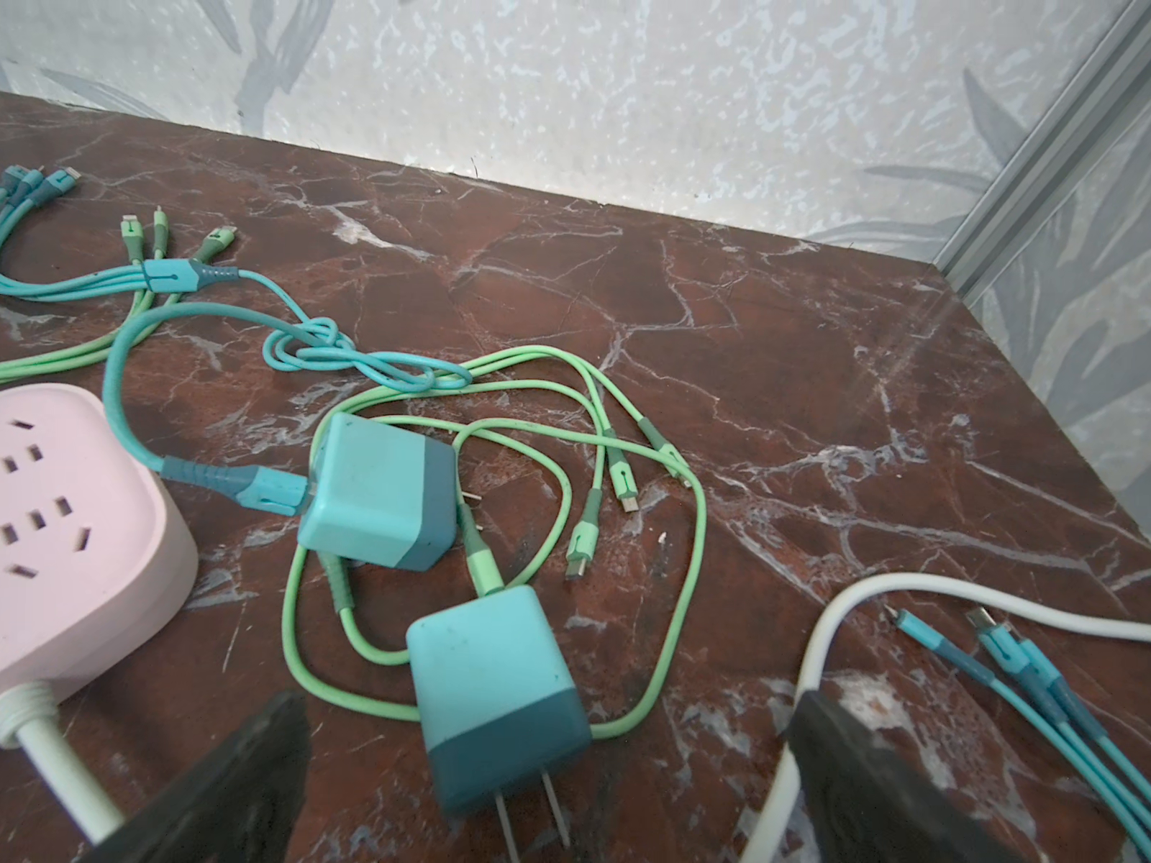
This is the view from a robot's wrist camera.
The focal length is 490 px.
[request] Sweeping the gripper from the image's right edge toward its left edge, which object does it meet first, the pink rounded-square plastic socket block at <14, 516> or the teal cube-shaped plastic charger plug?
[reply] The teal cube-shaped plastic charger plug
[request] From the camera's view, the space between the teal cube-shaped plastic charger plug and the pink rounded-square plastic socket block at <14, 516> lies on which side of the pink rounded-square plastic socket block at <14, 516>, left or right?
[reply] Right
